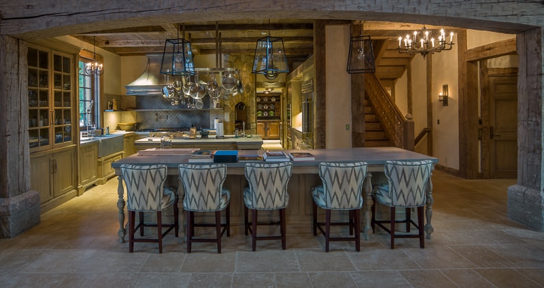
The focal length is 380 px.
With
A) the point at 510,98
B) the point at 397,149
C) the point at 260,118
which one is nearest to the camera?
the point at 397,149

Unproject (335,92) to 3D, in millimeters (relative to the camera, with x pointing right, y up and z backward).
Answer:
(1147, 926, -6816)

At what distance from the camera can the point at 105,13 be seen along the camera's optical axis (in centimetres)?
411

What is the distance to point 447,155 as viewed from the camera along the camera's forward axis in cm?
832

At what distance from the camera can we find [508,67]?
296 inches

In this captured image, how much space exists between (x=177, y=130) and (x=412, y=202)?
7726 mm

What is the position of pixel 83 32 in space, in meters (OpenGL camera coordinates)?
(-2.28, 1.36, -4.58)

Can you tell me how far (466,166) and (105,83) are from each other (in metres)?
8.45

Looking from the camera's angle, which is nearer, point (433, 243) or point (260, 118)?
point (433, 243)

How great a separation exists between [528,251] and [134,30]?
697cm

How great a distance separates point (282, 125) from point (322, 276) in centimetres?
1260

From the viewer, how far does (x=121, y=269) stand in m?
3.36

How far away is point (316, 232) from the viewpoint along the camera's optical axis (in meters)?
4.22

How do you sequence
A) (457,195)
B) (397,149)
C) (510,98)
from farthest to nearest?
1. (510,98)
2. (457,195)
3. (397,149)

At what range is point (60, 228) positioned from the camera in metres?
4.59

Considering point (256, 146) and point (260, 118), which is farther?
point (260, 118)

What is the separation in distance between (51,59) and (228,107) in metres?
6.13

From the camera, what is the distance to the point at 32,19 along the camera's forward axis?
4188mm

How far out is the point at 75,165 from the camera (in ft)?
20.8

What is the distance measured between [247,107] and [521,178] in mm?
9464

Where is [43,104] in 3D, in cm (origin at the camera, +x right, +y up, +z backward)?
(-321, 55, -530)

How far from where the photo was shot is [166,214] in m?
4.30

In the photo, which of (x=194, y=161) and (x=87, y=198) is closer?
(x=194, y=161)
